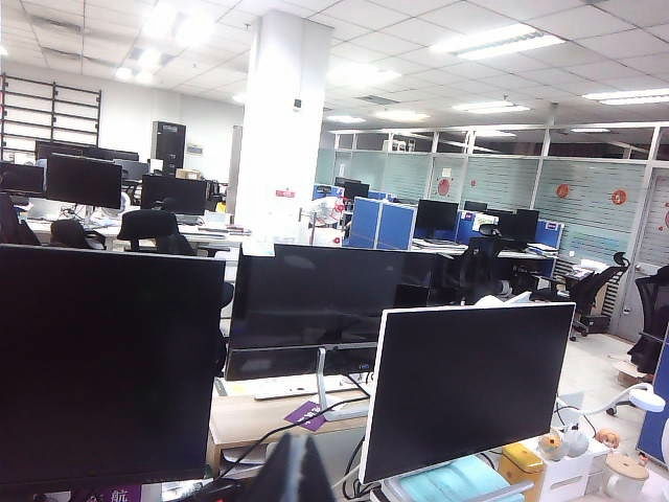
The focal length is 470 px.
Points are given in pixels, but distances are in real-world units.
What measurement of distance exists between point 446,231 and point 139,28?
336.0 centimetres

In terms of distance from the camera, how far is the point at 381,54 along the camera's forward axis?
13.454 ft

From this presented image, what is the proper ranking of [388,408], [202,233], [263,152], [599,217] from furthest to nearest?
[599,217], [263,152], [202,233], [388,408]

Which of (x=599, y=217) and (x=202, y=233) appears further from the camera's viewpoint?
(x=599, y=217)

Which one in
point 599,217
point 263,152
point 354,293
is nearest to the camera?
point 354,293

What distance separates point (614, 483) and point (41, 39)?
6.027m

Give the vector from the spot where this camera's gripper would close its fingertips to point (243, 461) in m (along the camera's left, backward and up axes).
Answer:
(0.202, -0.908, -0.403)

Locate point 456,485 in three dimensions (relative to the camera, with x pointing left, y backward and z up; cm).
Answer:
(-23.7, -100.4, -49.2)

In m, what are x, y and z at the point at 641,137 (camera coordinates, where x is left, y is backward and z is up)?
(-3.476, -5.562, 1.337)

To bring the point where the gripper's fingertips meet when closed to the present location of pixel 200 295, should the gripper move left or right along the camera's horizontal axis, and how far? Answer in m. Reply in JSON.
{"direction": "left", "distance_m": 0.187}

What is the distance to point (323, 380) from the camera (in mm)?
1172

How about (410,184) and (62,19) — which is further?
(410,184)

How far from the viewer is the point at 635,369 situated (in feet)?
12.120

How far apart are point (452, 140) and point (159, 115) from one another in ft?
12.276

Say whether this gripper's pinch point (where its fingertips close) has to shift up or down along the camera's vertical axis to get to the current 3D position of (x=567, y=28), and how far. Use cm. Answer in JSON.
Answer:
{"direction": "up", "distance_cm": 148.8}

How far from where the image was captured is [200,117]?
19.244 ft

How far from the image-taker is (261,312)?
1.068m

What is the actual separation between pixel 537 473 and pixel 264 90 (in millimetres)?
3366

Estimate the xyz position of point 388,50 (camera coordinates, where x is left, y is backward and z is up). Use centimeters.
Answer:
(-37.6, -398.6, 168.6)

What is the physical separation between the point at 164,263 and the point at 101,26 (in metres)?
4.644

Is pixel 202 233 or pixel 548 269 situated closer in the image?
pixel 202 233

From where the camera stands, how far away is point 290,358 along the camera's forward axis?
1129 millimetres

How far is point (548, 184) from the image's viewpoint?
5463 millimetres

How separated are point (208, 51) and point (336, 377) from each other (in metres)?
4.310

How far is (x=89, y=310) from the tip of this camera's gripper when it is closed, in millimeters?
599

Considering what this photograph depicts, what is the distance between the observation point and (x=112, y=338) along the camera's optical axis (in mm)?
619

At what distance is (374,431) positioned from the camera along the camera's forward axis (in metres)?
0.831
